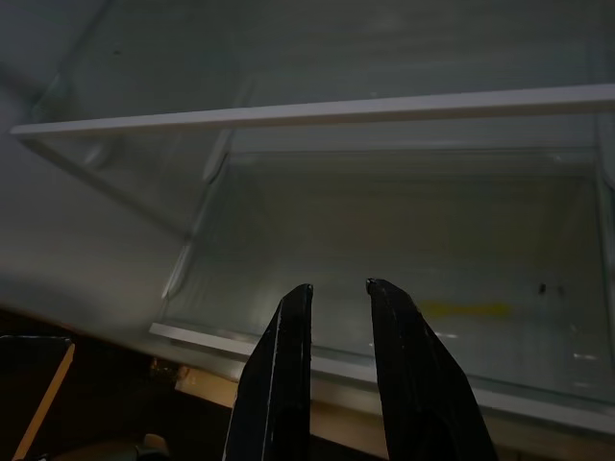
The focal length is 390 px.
[INFO] more distant of point x=17, y=86 / point x=589, y=192: point x=589, y=192
[INFO] depth to point x=8, y=101: 12.6 inches
[INFO] point x=78, y=79 camera distance: 14.5 inches
[INFO] point x=125, y=223 camera range: 16.5 inches
